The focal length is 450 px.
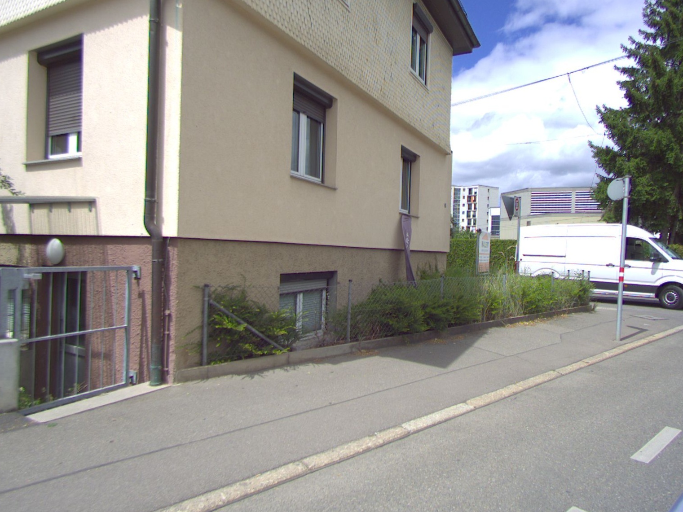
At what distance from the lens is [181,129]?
4451 millimetres

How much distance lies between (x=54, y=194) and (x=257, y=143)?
254cm

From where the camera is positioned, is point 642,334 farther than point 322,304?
Yes

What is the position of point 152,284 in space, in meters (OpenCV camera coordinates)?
(-1.93, 0.28, 4.60)

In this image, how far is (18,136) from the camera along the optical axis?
5.89 meters

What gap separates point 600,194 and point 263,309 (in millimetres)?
26046

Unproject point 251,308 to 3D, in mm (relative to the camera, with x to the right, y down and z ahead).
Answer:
(-1034, 583, 5141)

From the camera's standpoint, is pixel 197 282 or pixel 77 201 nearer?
pixel 197 282

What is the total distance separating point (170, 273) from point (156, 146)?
48.4 inches

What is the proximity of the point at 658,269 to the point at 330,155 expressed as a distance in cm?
1158

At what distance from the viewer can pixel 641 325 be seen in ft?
29.4

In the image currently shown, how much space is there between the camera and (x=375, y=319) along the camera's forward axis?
6737mm

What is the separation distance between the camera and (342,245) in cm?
736

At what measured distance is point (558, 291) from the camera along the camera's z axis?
997cm

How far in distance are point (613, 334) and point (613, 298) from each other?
813 cm

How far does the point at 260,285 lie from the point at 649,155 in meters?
23.6

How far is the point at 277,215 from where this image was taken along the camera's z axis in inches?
228

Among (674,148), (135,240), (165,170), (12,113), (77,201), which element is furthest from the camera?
(674,148)

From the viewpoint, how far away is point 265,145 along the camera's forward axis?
5522 mm

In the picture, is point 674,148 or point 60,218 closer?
point 60,218

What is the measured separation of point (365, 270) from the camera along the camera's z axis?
8118 millimetres

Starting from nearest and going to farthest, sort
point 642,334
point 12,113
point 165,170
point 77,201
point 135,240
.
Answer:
point 165,170, point 135,240, point 77,201, point 12,113, point 642,334

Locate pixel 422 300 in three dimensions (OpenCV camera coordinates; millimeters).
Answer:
(1302, 695, 7126)
